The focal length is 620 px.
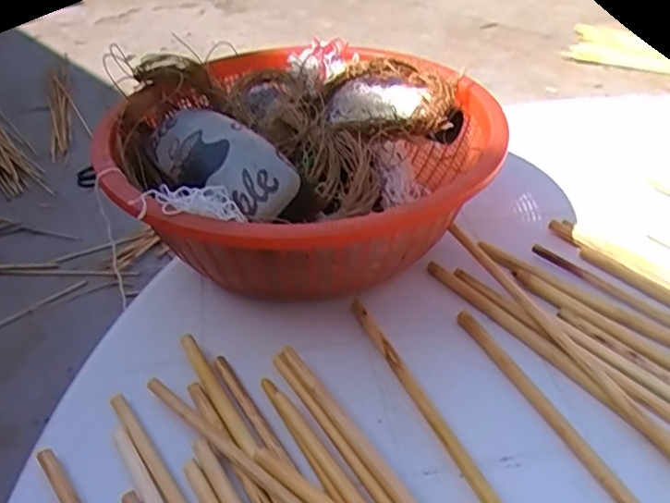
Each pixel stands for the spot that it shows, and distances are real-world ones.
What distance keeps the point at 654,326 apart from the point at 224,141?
0.920 ft

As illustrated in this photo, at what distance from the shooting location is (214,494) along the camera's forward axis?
29.9cm

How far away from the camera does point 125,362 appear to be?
1.240 ft

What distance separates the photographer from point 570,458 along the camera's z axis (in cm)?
31.2

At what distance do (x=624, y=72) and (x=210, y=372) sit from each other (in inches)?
75.47

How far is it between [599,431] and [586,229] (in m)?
0.175

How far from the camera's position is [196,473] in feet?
1.003

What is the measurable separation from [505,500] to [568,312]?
0.130 metres

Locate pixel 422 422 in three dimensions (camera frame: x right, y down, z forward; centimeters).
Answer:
(4.6, 9.0, 32.5)

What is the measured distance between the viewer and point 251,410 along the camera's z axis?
0.333 meters

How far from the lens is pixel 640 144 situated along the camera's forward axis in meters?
0.531

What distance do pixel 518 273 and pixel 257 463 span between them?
21.2 cm

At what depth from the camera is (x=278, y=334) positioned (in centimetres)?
40.2

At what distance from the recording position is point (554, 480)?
30.5 centimetres

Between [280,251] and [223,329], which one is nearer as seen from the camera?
[280,251]

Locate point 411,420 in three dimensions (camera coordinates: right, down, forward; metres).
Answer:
(0.041, 0.090, 0.328)

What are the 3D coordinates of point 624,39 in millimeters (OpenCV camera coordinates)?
(936, -686, 1997)

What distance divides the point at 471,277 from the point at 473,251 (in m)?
0.020

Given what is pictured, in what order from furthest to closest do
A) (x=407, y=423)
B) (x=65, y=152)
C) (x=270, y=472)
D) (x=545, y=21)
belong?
(x=545, y=21) > (x=65, y=152) > (x=407, y=423) > (x=270, y=472)

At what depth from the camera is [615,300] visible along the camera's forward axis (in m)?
0.392

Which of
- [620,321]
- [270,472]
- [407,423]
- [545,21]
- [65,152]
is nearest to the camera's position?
[270,472]

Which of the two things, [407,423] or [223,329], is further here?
[223,329]

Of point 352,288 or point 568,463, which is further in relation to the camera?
point 352,288
